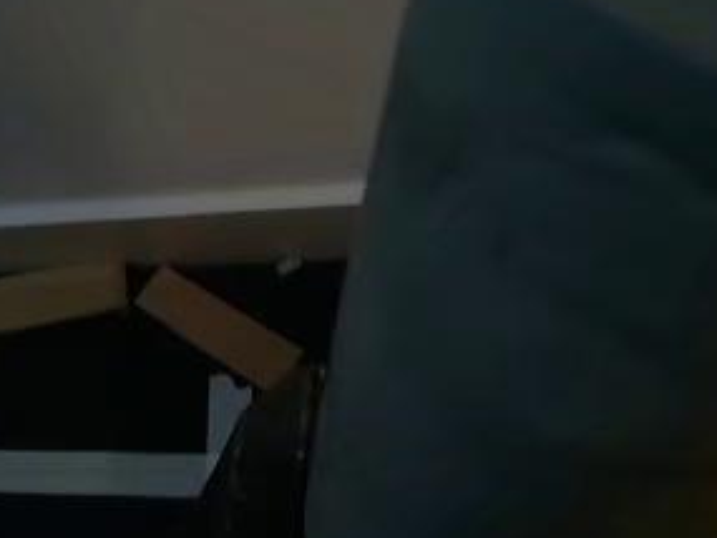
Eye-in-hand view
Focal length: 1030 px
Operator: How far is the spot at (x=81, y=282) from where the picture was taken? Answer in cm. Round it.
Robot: 69 centimeters
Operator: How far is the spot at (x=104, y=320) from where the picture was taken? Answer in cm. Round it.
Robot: 69 centimeters
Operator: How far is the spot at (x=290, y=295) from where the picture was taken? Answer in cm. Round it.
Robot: 69 centimeters
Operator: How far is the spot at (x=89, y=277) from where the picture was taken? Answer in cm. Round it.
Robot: 69 centimeters
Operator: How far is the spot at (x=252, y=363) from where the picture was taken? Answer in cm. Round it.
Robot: 67 centimeters
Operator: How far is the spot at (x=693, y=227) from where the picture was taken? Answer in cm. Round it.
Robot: 5 centimeters
